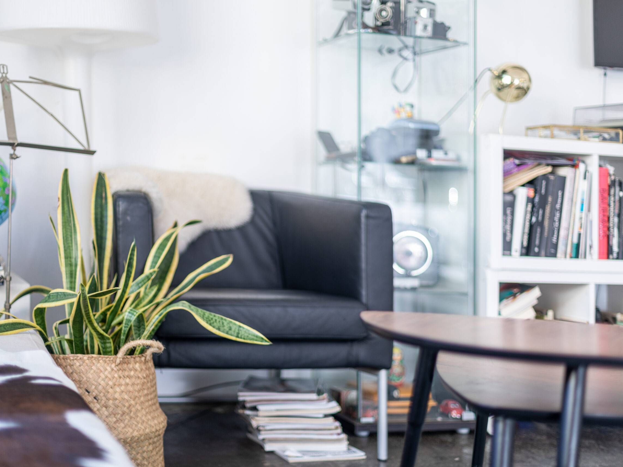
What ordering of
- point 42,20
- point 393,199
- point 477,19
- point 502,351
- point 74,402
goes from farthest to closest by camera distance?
point 477,19, point 393,199, point 42,20, point 74,402, point 502,351

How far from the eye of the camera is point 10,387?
2.59 ft

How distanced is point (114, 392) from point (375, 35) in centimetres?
157

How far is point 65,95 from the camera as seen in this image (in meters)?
2.31

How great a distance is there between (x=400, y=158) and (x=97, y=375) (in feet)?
4.63

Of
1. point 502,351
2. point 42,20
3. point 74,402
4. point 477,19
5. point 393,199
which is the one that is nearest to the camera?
point 502,351

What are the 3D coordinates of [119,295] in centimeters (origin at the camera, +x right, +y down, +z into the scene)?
(-42, 14, 143)

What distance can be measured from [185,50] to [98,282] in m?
1.38

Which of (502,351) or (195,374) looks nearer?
(502,351)

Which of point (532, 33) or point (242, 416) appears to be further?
point (532, 33)

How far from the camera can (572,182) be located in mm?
2325

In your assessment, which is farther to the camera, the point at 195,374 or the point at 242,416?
the point at 195,374

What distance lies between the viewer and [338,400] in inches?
89.7

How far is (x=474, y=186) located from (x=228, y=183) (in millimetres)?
879

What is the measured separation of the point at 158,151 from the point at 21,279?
84cm

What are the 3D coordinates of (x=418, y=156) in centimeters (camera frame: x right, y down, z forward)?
(39, -28, 238)

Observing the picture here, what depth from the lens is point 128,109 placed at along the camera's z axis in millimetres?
2555

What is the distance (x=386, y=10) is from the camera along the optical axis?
2339 mm

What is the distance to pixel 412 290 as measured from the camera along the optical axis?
92.3 inches

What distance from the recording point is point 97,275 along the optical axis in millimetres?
1576

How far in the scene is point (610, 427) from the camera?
241 cm

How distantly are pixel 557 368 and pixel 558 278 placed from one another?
52.0 inches

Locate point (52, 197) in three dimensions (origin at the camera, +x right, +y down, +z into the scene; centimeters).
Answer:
(-97, -13, 247)
